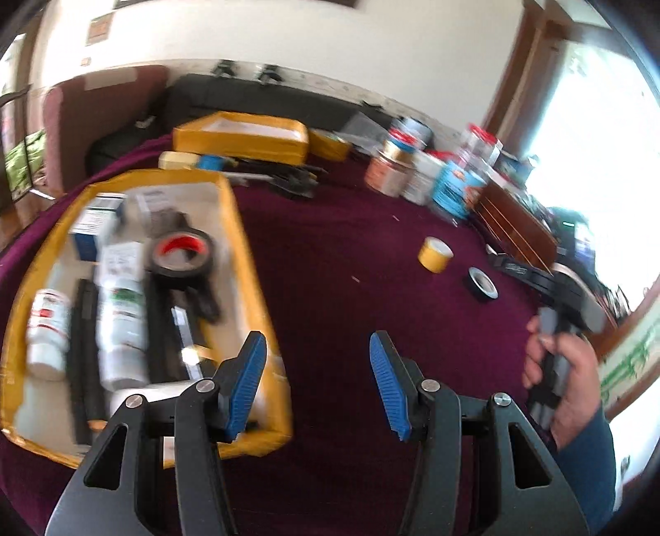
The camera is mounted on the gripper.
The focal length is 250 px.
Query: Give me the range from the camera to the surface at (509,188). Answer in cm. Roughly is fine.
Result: approximately 105 cm
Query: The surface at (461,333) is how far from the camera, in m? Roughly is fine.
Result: approximately 0.27 m
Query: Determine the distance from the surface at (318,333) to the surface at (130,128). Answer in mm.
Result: approximately 1584 mm
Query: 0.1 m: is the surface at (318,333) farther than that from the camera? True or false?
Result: true
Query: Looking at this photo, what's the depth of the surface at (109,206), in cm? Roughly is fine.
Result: approximately 19 cm
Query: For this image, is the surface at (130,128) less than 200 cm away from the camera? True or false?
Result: true
